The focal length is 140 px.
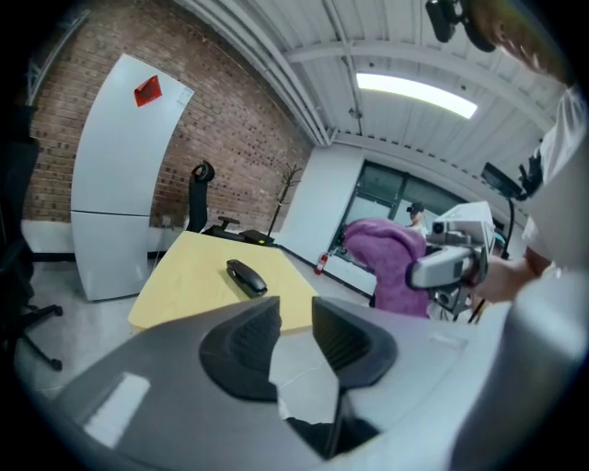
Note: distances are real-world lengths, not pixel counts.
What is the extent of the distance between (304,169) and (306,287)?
2824 millimetres

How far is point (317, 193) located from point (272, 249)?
85.36 inches

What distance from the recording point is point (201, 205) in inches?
41.60

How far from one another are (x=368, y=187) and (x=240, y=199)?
2.423 meters

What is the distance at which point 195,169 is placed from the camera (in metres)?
0.930

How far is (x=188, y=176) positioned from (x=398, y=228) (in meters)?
1.720

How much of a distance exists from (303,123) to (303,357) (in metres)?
3.162

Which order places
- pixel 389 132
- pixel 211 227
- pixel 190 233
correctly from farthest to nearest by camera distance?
pixel 389 132 > pixel 211 227 > pixel 190 233

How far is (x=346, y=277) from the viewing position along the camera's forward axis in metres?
2.558

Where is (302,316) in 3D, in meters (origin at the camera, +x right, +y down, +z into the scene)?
(0.020, 0.271, 0.396)

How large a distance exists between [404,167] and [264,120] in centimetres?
256.2

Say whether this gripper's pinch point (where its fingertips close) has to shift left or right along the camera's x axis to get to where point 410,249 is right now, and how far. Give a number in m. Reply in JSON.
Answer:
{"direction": "right", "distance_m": 0.105}

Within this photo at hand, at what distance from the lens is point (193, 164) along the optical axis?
1.181 metres

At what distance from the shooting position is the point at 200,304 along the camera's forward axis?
0.288 metres

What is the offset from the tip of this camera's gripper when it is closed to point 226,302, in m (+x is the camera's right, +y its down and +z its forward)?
(-0.200, 0.147, 0.230)

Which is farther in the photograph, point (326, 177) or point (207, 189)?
point (326, 177)

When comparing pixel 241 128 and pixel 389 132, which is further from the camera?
pixel 389 132

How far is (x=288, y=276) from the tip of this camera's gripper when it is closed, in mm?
549

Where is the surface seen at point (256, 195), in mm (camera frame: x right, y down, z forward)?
(-638, -567, 2161)

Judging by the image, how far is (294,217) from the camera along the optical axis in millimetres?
3015

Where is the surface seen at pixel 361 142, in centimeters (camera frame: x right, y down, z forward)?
(124.6, -169.5, 226.2)

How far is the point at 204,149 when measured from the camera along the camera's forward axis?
1.200 meters

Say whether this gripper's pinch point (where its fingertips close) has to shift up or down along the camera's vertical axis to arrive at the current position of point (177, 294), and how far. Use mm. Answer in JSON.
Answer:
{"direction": "down", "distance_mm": 114}

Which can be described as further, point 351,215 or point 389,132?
point 351,215

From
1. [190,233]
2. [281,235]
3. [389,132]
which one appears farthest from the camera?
[281,235]

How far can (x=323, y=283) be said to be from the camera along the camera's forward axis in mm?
2313

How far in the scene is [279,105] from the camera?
165.9 centimetres
